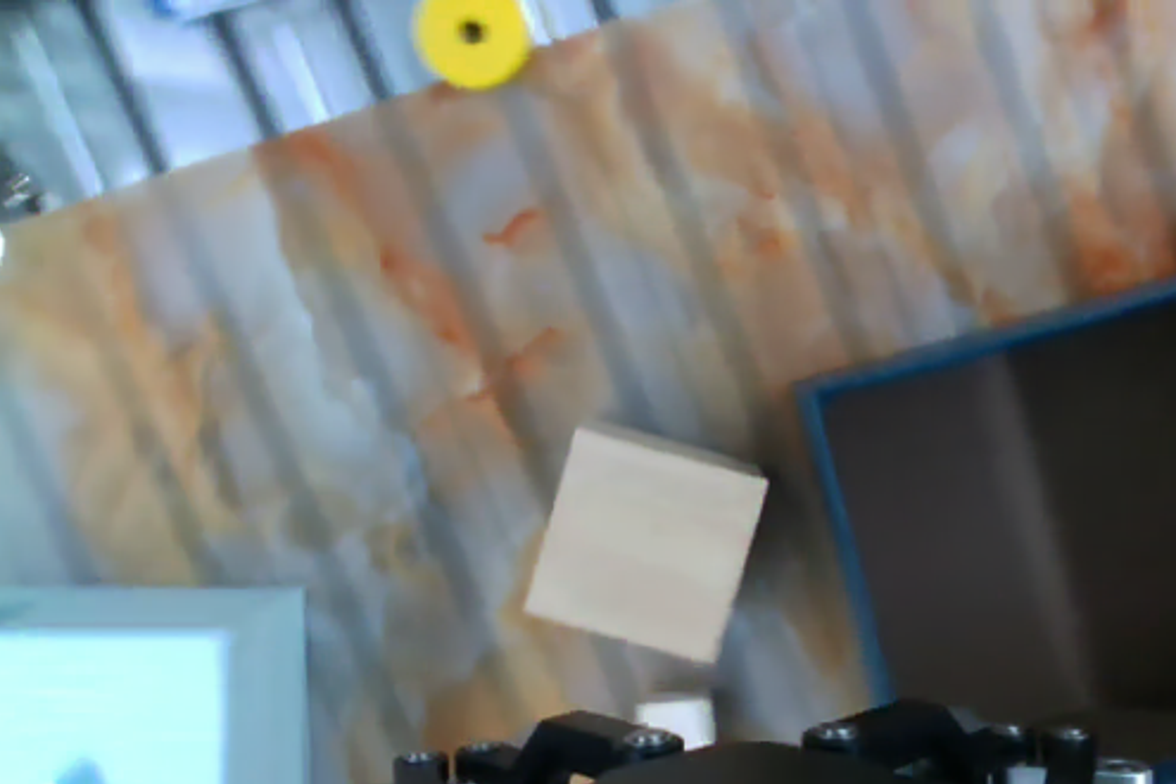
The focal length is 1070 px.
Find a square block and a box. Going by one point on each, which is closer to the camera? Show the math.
Square block: pixel (659, 500), depth ≈ 33.0 cm
Box: pixel (1082, 462), depth ≈ 38.1 cm
Depths: 33.0 < 38.1
Closer to the camera: square block
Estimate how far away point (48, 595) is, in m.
0.356
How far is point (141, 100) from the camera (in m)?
0.359
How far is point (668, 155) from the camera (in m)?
0.366
